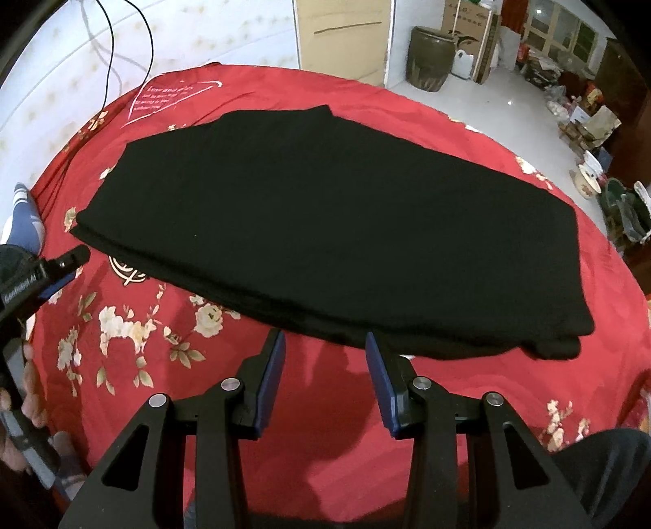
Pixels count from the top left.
* **distance from camera to the spot at column 395, row 255:** 7 inches.
* **camera-to-bed located at column 339, row 434 distance:** 6 inches.
* **the pants located at column 326, row 220 depth from viewpoint:** 7 inches.
* **the spot at column 149, row 376 distance from lens:** 6 inches.
